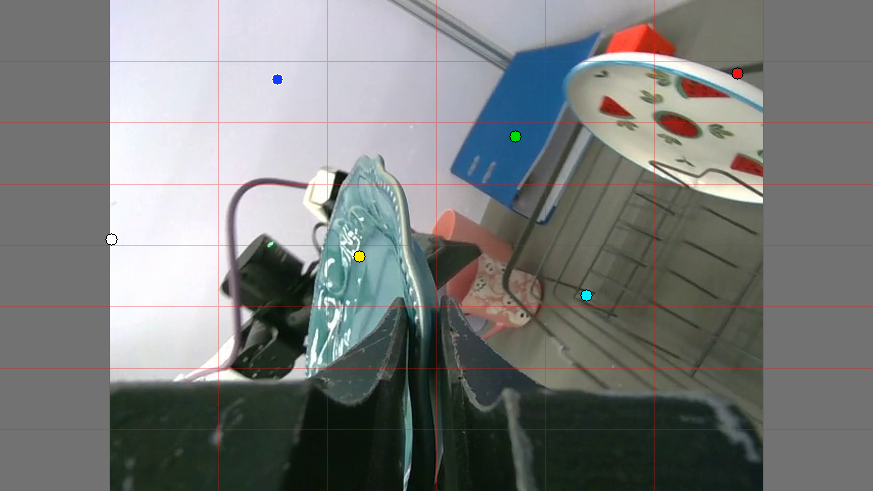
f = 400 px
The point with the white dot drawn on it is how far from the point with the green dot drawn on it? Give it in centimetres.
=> About 74.9 cm
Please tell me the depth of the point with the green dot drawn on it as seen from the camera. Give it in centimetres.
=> About 67.9 cm
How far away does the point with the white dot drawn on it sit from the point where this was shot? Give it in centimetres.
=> About 72.1 cm
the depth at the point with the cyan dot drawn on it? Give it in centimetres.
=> About 50.7 cm
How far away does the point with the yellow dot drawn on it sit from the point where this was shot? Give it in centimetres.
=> About 22.6 cm
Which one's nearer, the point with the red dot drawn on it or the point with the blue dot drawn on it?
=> The point with the red dot drawn on it
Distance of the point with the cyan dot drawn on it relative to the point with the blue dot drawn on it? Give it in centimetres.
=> About 67.1 cm
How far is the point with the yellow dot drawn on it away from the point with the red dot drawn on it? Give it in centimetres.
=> About 45.8 cm
